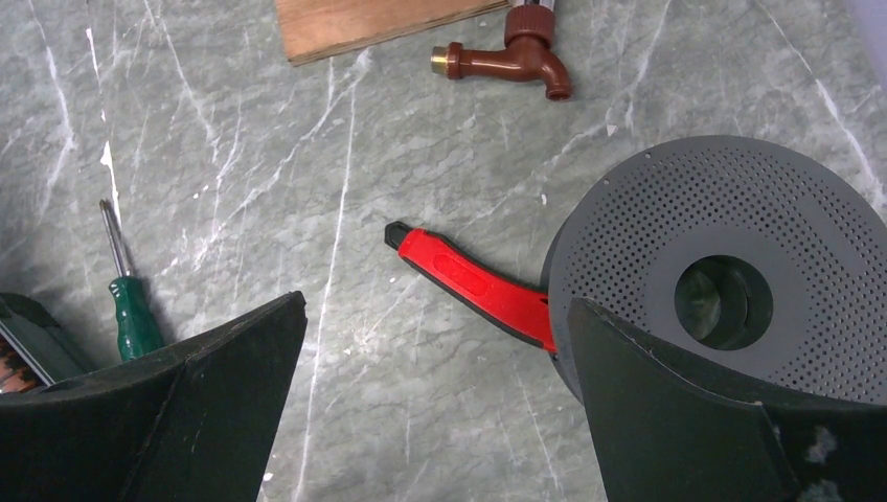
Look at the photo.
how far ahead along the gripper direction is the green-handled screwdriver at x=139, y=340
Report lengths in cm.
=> about 8.1 centimetres
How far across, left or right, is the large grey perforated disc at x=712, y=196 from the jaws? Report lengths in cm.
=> right by 16.0 centimetres
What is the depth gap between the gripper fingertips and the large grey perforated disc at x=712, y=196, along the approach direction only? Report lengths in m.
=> about 0.114 metres
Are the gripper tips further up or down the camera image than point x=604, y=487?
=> up
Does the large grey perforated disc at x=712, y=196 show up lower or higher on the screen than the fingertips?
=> higher
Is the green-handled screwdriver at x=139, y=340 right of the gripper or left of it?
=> left
